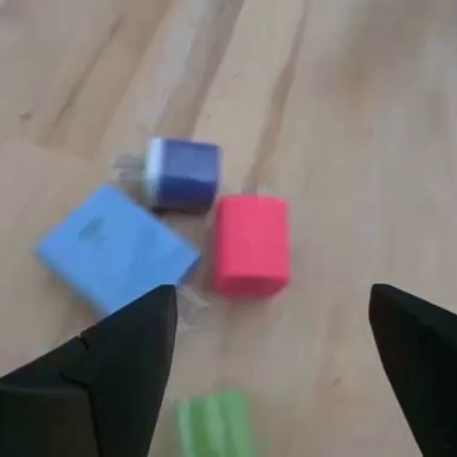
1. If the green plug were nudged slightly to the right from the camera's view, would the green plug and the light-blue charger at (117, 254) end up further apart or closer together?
Further apart.
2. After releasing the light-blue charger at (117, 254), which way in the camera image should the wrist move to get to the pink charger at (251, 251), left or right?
Right.
